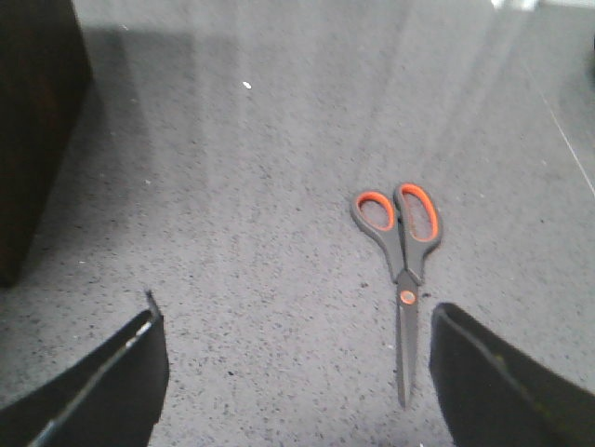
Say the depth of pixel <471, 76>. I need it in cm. 54.9
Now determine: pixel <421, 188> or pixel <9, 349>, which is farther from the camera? pixel <421, 188>
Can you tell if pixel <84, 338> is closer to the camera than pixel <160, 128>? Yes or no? Yes
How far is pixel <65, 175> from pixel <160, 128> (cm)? 9.7
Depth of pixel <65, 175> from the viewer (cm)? 39.8
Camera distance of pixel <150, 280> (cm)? 34.6
